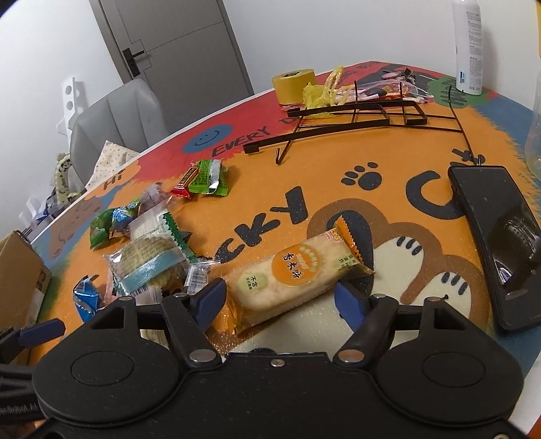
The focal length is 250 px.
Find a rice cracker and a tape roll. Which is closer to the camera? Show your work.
Rice cracker: pixel (290, 280), depth ≈ 14.6 cm
Tape roll: pixel (293, 85), depth ≈ 38.9 cm
Compare the depths: 14.6 < 38.9
Closer to the camera: rice cracker
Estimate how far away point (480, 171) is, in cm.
18.2
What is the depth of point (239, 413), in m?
0.039
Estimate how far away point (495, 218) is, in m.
0.146
